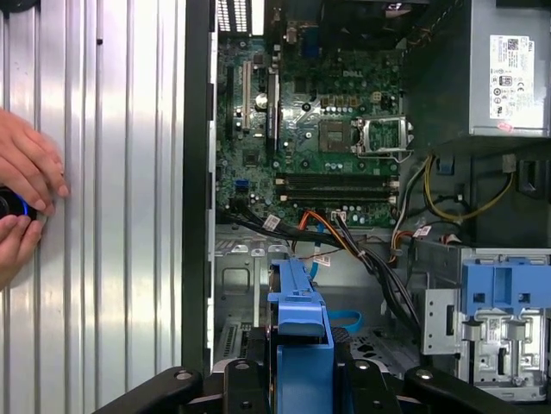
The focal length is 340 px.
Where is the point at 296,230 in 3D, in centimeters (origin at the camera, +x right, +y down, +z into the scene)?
(2.3, 2.7, 38.4)

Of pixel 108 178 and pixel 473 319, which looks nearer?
pixel 473 319

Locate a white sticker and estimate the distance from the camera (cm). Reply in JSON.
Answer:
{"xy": [510, 65], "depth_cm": 31.8}

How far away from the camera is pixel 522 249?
31.0 centimetres

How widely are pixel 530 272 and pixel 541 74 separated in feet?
0.61

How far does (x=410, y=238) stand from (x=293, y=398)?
33.4 cm

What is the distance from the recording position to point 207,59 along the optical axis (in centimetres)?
28.9

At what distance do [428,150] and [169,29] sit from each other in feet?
1.22

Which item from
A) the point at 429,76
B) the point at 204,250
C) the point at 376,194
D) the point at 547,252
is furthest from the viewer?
the point at 376,194

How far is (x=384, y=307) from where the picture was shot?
412 millimetres

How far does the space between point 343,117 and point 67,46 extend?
0.38 m

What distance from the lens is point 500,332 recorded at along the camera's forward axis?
31.4 cm

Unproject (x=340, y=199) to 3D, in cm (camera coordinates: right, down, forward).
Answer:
(8.4, -0.9, 44.5)

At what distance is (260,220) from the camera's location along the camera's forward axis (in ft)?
1.25

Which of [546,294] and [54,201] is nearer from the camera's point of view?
[546,294]

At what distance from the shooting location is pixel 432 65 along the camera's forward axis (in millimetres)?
386

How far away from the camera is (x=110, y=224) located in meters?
0.46

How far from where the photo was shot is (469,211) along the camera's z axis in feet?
1.53
